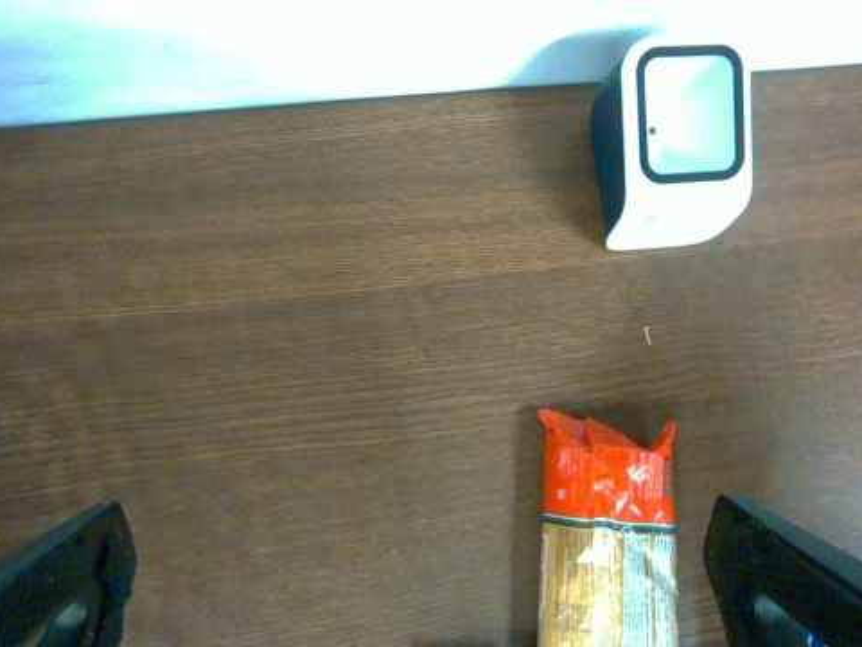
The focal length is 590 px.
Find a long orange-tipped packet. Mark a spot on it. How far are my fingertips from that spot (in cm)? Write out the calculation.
Where the fingertips would meet: at (419, 531), depth ≈ 9.5 cm
Long orange-tipped packet: at (607, 599), depth ≈ 34.5 cm
Forward = object depth - fingertip depth = 34.5 - 9.5 = 25.0 cm
Right of the fingertips ≈ 11.0 cm
Down from the fingertips ≈ 12.9 cm
Total distance = sqrt(forward^2 + right^2 + down^2) = sqrt(25.0^2 + 11.0^2 + 12.9^2) = 30.2 cm
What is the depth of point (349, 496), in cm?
37.8
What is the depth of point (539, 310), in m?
0.419
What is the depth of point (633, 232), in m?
0.409
